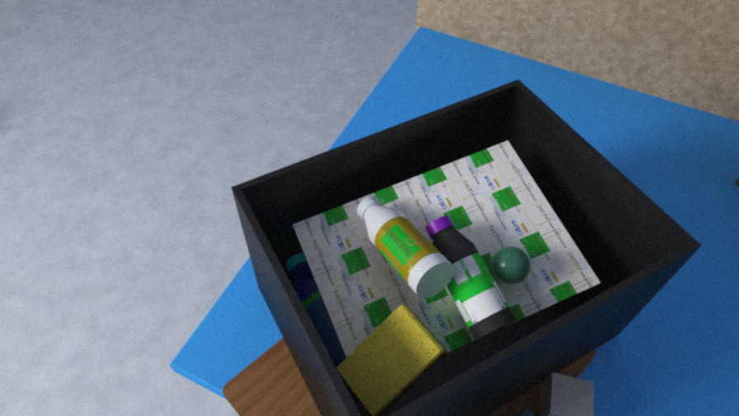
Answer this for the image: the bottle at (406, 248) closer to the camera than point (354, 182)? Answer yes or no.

yes

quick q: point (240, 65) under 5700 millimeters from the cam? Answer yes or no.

yes

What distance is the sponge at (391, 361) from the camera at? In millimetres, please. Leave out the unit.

537

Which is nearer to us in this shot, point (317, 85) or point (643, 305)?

point (643, 305)

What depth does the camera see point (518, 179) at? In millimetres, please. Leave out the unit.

670

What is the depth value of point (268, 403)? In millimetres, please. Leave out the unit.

660

